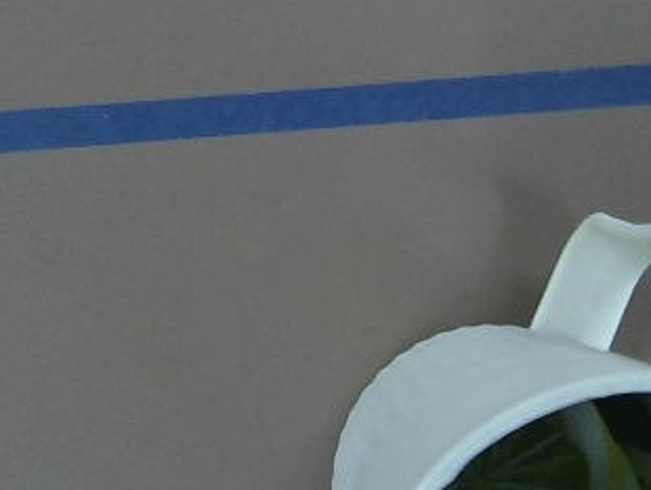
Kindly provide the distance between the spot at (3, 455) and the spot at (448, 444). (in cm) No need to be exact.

The distance is about 12 cm.

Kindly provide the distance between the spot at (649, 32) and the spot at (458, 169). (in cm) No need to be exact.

The distance is about 6 cm.

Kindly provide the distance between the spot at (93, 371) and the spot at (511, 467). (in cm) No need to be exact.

The distance is about 10 cm.

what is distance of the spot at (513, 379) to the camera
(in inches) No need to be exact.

7 in.

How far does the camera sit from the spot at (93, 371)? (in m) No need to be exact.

Close to 0.24 m.

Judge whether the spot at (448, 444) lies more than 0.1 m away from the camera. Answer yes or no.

yes

